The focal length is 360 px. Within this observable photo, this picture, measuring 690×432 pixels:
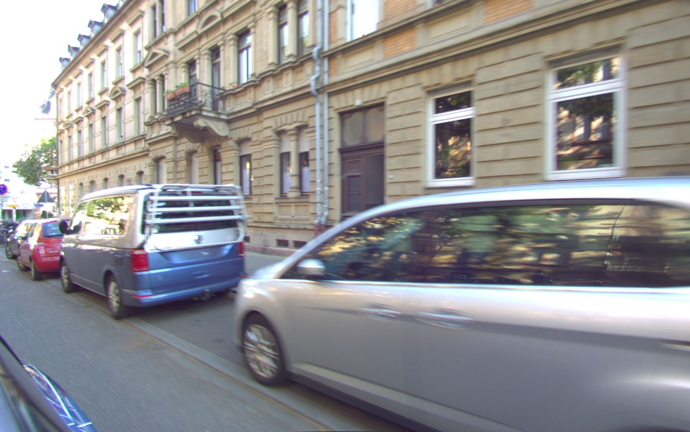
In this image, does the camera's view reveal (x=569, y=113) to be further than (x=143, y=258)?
Yes

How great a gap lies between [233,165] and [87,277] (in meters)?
7.55

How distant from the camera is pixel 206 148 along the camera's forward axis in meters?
14.2

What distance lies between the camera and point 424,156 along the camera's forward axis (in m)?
7.99

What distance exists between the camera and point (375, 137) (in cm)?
909

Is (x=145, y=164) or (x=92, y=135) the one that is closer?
(x=145, y=164)

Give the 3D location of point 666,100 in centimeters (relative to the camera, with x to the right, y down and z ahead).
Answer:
(485, -164, 532)

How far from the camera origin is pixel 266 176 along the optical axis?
11512mm

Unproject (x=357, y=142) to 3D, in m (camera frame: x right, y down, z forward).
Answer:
(0.52, -2.03, 10.42)

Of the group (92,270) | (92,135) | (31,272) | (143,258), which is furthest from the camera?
(92,135)

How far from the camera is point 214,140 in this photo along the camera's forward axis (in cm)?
1378

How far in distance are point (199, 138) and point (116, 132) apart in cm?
1056

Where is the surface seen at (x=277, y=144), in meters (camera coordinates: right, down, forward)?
(-1.96, -2.15, 11.29)

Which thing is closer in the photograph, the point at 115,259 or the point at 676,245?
the point at 676,245

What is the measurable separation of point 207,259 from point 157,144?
13.9 m

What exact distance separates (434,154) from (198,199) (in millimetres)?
5144

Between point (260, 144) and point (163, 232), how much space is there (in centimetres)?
732

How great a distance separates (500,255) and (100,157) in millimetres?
26696

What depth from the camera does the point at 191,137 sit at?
14.0 meters

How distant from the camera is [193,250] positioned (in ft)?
17.3

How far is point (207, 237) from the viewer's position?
216 inches

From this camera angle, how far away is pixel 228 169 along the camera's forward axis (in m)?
13.1

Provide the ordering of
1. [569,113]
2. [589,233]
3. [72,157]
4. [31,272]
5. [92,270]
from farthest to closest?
[72,157]
[31,272]
[569,113]
[92,270]
[589,233]
